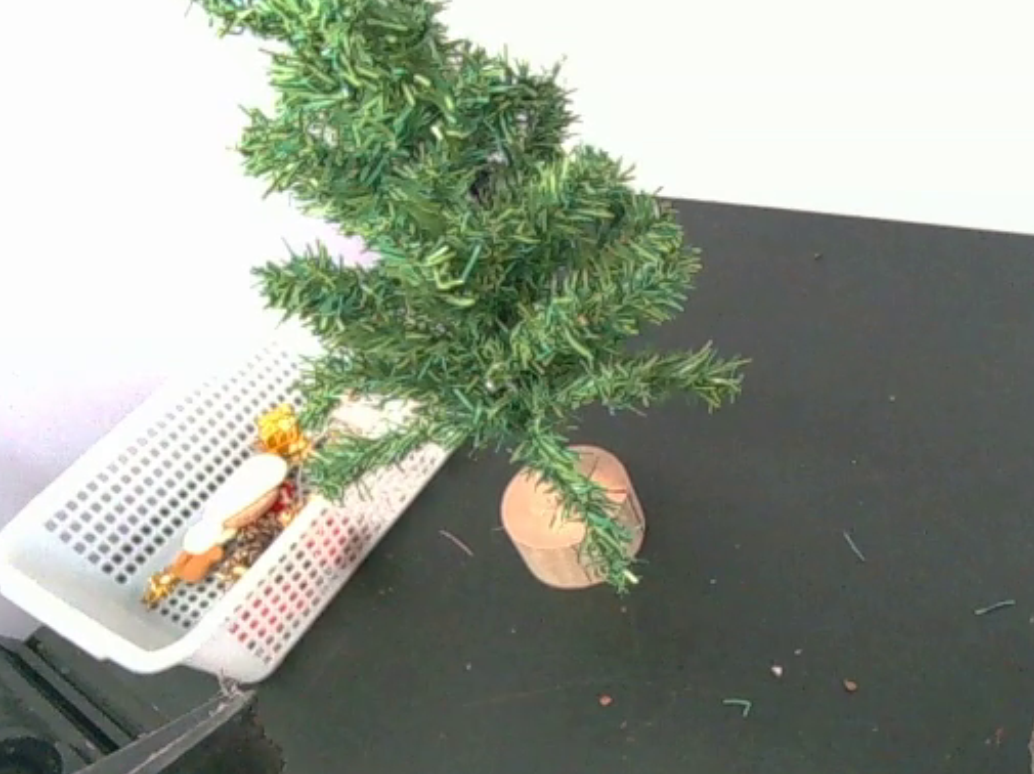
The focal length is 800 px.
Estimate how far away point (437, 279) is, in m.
0.36
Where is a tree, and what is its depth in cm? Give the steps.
Position in the image: (517, 277)
Endpoints: (281, 311), (669, 208)
Span in the image = √((669 - 281)² + (311 - 208)²) = 401 px
Actual span ≈ 20.7 cm
Depth = focal length × actual span / span in the image = 800 × 20.7 / 401 = 41.3 cm
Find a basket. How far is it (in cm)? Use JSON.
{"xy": [76, 560], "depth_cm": 64.4}
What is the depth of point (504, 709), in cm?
52.3
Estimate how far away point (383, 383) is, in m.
0.45
